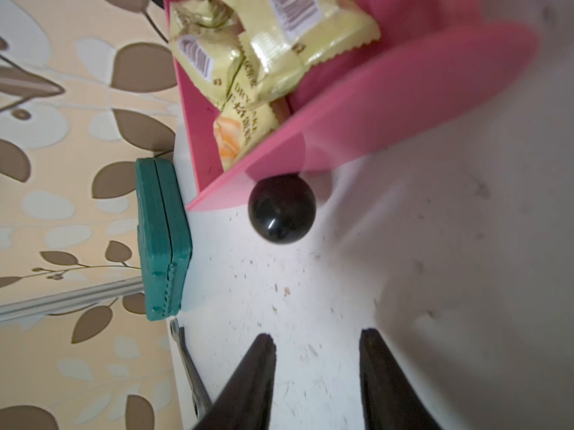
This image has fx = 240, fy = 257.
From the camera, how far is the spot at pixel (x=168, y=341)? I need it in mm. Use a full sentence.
The range from the camera to the spot at pixel (x=168, y=341) is 767 mm.
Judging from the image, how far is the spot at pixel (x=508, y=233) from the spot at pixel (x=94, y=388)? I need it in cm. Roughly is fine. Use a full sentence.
As the crow flies, the spot at pixel (x=508, y=233) to the spot at pixel (x=94, y=388) is 90 cm.
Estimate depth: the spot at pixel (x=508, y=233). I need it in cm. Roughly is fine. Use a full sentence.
Seen from the camera, the spot at pixel (x=508, y=233) lies at a depth of 6 cm.
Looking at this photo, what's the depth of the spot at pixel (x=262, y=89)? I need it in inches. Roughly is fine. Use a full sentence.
The range from the camera to the spot at pixel (x=262, y=89) is 4 in.
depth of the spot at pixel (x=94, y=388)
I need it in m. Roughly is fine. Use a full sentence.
The camera is separated from the spot at pixel (x=94, y=388) by 0.66 m.
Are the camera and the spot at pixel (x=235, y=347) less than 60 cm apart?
yes
